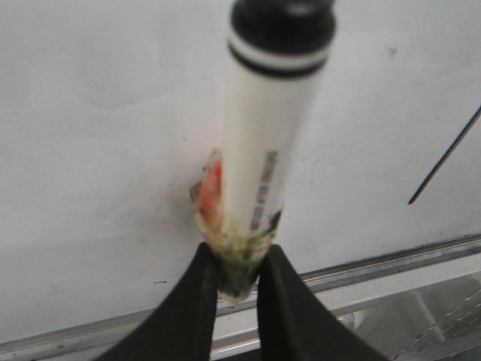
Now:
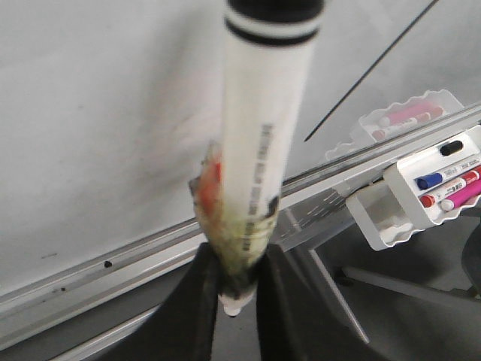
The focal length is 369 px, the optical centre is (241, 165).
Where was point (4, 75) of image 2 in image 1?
[131, 107]
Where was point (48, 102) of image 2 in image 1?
[159, 131]
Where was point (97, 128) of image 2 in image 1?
[194, 158]
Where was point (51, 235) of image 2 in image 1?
[161, 259]
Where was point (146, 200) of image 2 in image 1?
hidden
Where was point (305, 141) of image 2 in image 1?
[410, 203]
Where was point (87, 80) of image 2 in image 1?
[186, 115]
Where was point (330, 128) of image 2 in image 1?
[438, 192]
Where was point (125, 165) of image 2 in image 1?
hidden
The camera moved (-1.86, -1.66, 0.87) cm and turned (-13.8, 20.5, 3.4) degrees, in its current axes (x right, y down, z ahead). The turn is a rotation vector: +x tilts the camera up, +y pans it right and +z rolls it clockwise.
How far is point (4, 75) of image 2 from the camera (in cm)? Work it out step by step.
In image 1: (131, 107)
Lens distortion: small
With the camera's turn undone = (131, 107) rotated by (13.8, -20.5, -3.4) degrees = (-64, -1)
Shift in y = -1 - 75 = -76 px
Pixels from centre = -1 - 165 = -166 px
Depth = (focal length × move down - pixels from centre × move ahead) / shift = (369 × (-1.66) - (-166) × 0.87) / (-76) = (-612.54 - (-144.42)) / (-76) = -468.12 / (-76) = 6.2 cm
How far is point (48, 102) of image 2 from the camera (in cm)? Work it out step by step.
In image 1: (159, 131)
Lens distortion: small
With the camera's turn undone = (159, 131) rotated by (13.8, -20.5, -3.4) degrees = (-15, 33)
Shift in y = 33 - 102 = -69 px
Pixels from centre = 33 - 165 = -132 px
Depth = (focal length × move down - pixels from centre × move ahead) / shift = (369 × (-1.66) - (-132) × 0.87) / (-69) = (-612.54 - (-114.84)) / (-69) = -497.7 / (-69) = 7.2 cm
